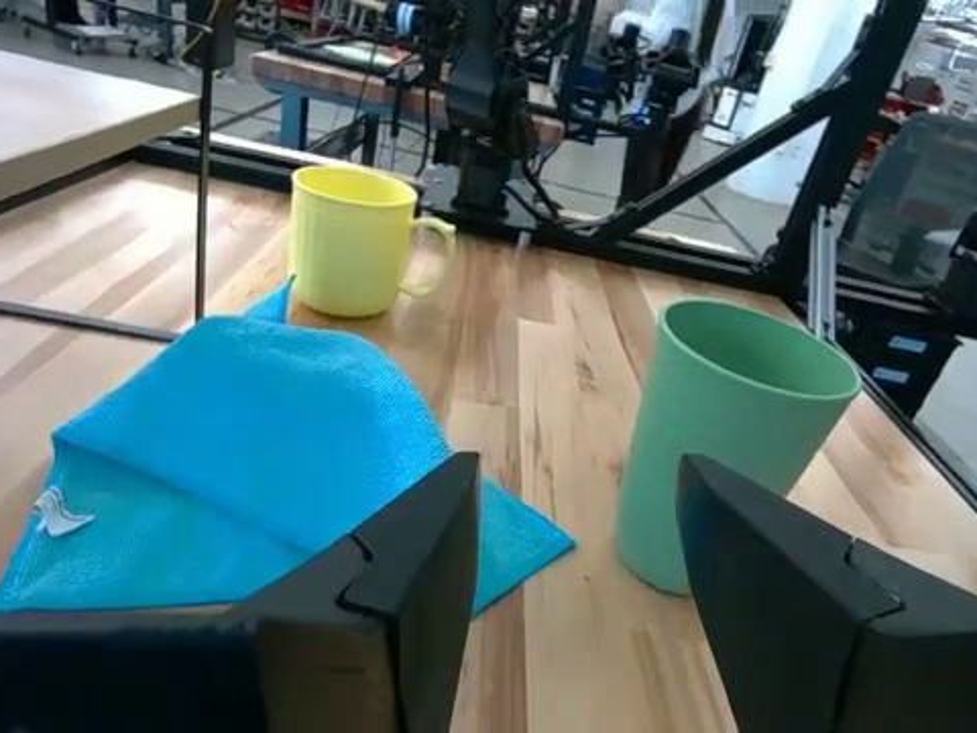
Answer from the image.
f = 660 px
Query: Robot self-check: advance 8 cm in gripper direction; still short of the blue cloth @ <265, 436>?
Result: Yes.
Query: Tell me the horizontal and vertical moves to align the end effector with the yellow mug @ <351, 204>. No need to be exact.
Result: 13 cm left; 1 cm up.
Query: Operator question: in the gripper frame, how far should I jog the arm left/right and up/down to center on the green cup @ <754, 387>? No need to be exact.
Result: 7 cm right; 3 cm down.
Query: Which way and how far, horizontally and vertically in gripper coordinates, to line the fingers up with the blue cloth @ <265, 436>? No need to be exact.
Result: 13 cm left; 7 cm down.
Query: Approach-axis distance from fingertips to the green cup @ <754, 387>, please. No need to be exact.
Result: Approximately 13 cm.
